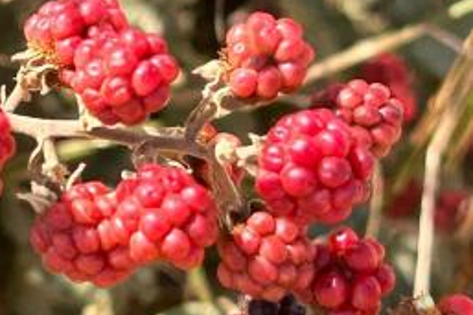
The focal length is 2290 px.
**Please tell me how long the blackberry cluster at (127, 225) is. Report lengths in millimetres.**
24 mm

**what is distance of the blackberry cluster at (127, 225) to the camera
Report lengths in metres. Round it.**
0.29 m

